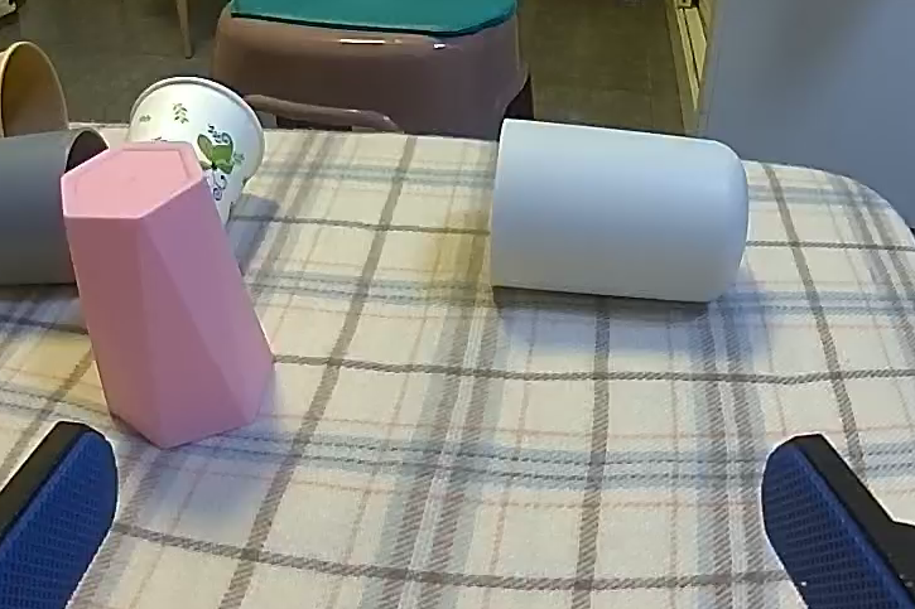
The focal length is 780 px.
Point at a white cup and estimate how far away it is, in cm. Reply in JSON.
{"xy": [613, 211], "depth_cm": 29.9}
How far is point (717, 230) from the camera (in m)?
0.294
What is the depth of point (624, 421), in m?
0.274
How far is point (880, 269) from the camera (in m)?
0.347
